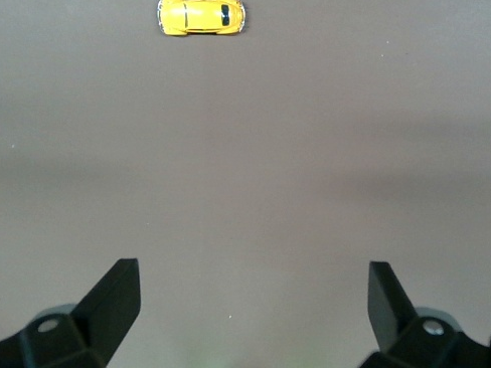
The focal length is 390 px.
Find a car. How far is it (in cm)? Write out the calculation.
Position in the image: (201, 17)
Opposite edges: (157, 16), (246, 16)
Apparent size = 246 - 157 = 89 px
Actual size ≈ 11.3 cm
Distance from the camera = focal length × actual size / apparent size = 390 × 11.3 / 89 = 49.5 cm
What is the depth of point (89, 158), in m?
0.56
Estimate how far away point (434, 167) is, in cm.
57.2
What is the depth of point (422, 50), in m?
0.53
